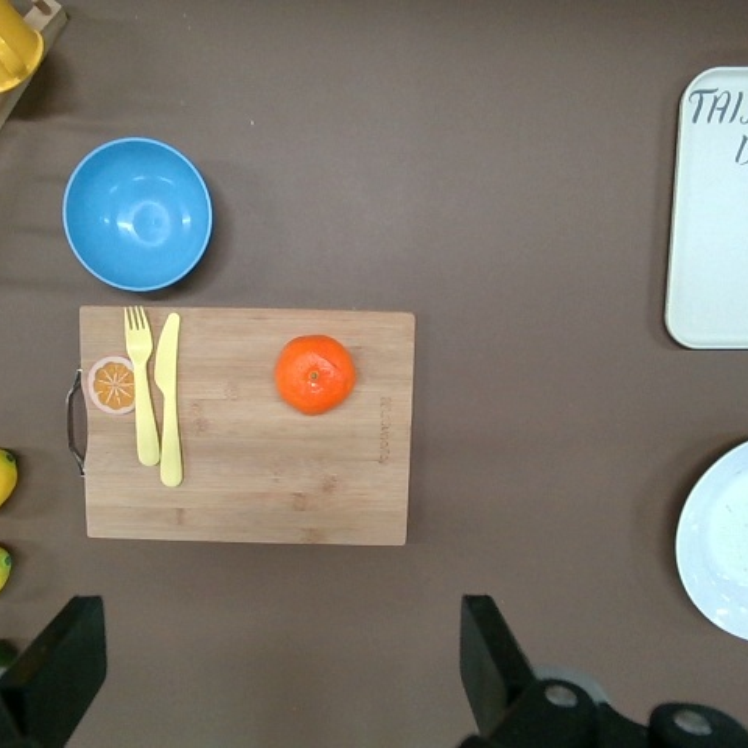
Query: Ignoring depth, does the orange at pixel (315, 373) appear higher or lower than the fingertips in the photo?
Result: higher
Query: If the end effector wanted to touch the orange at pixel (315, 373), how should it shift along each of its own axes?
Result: 0.1 inches right, 1.4 inches up, 15.1 inches forward
